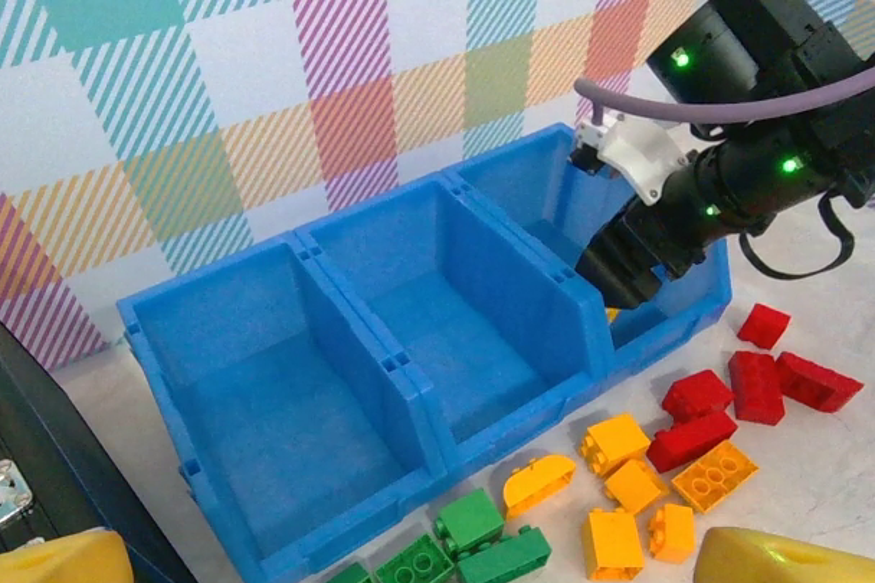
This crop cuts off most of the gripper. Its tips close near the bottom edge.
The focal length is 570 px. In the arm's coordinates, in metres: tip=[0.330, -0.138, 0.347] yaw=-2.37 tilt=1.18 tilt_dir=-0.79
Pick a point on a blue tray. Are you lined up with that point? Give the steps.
Blue tray: at (343, 367)
Going straight down, the gripper lands: below the image
Error right in the image ~ -0.065 m
Error up in the image ~ 0.281 m
Image right, in the arm's axes = (cos(yaw), sin(yaw)) = (cos(-2.37), sin(-2.37)) = (-0.717, -0.697)
Image up, in the arm's axes = (-sin(yaw), cos(yaw)) = (0.697, -0.717)
Move = error right * image right + error up * image up = -0.065 * (-0.717, -0.697) + 0.281 * (0.697, -0.717) = (0.242, -0.156) m
Goal = tip + move = (0.330, -0.138) + (0.242, -0.156) = (0.572, -0.294) m
Length of the move = sqrt(0.242**2 + (-0.156)**2) = 0.288 m
Lined up (within 0.02 m)? 0.288 >= 0.02, so no
